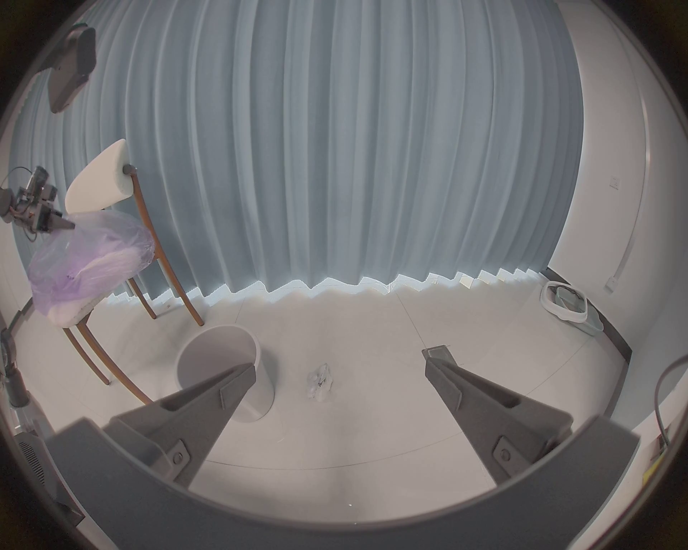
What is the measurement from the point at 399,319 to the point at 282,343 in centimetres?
53.9

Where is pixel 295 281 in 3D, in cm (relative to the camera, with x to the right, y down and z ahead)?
(-27.3, 3.5, 104.7)

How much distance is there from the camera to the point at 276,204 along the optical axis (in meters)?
0.721

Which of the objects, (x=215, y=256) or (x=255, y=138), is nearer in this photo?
(x=255, y=138)

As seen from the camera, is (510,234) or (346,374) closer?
(346,374)

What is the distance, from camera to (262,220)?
71.5cm

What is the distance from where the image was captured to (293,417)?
487 mm

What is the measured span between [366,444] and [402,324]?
529mm

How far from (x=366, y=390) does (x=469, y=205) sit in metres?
0.898

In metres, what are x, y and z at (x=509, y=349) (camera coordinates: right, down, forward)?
(0.778, 0.346, 0.657)

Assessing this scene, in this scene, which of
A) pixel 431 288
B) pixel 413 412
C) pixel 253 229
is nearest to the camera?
pixel 413 412

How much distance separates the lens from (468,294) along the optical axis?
0.991 m

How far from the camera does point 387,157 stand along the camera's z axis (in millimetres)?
634

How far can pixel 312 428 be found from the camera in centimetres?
46.2

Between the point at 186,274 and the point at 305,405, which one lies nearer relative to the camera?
the point at 305,405

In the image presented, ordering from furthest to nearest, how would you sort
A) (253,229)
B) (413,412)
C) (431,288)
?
(431,288) → (253,229) → (413,412)

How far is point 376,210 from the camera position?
770 millimetres

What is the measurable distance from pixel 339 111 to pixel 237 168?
1.467 feet

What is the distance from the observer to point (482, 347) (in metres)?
0.689

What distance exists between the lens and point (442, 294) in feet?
3.273

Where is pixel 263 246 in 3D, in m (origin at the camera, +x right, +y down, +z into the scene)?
(-0.355, -0.130, 0.782)

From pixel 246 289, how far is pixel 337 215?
0.646m

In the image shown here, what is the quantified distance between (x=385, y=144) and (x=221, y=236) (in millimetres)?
771
